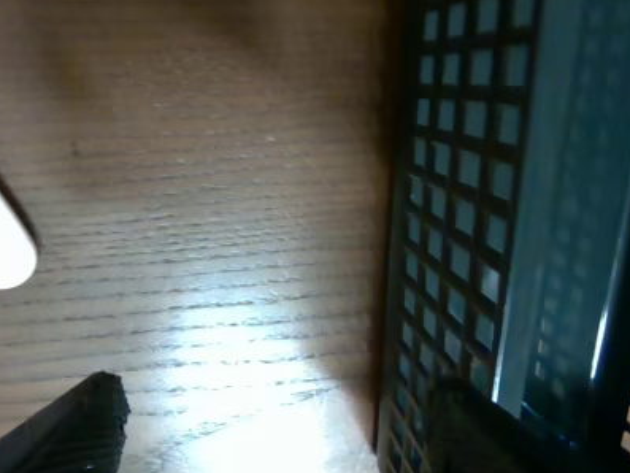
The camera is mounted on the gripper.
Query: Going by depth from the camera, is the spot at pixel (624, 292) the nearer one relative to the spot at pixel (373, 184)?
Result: No.
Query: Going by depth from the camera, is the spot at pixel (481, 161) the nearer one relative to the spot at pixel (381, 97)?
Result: Yes.
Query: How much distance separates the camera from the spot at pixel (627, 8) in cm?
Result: 18.7 cm.
